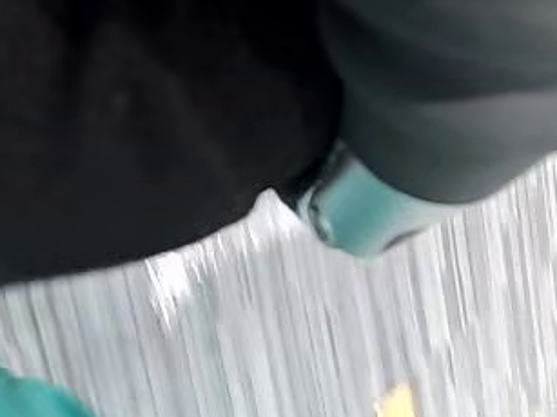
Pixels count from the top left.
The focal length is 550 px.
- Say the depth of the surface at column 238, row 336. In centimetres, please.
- 82.0 centimeters
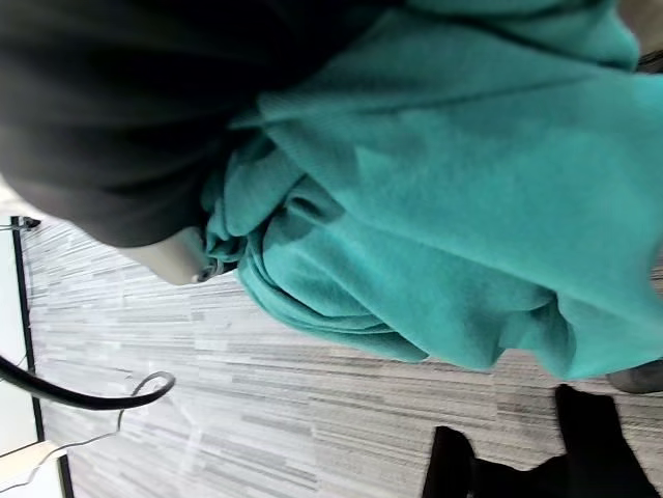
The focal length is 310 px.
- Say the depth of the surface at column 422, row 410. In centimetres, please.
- 61.5 centimeters
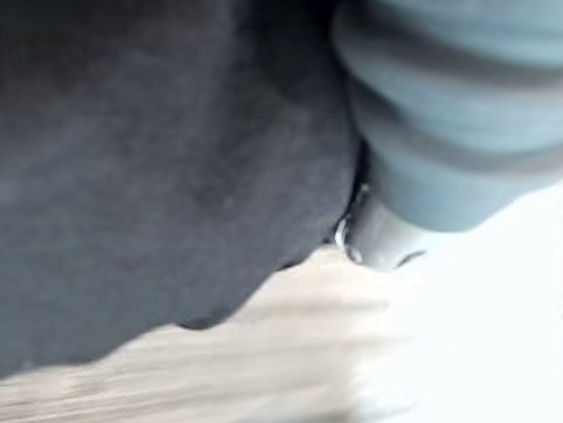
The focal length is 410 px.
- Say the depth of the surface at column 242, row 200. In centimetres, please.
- 9.2 centimeters
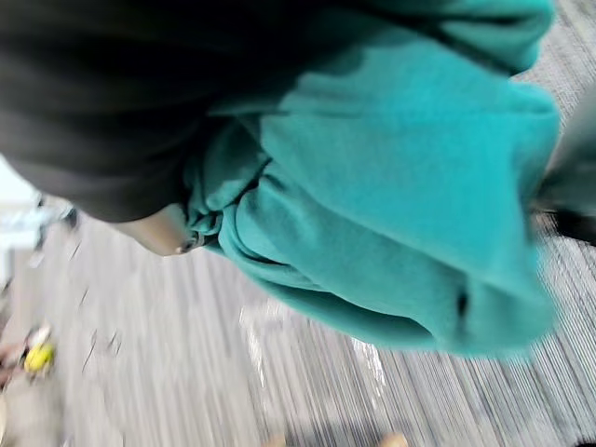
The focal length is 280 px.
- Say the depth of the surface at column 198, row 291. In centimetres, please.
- 98.6 centimeters
